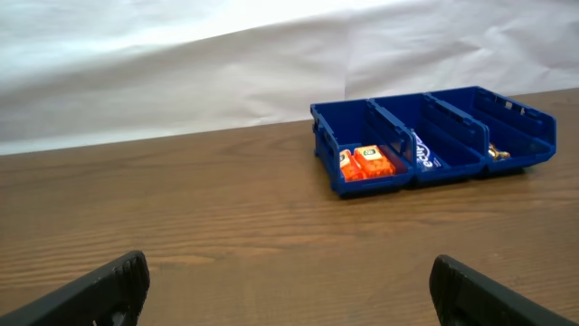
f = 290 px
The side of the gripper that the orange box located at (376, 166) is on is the right.
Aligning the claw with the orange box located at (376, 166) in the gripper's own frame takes 4.3 inches to the right and 4.2 inches down.
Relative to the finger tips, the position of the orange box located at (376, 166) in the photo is higher.
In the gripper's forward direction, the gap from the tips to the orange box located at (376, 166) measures 11.5 inches.
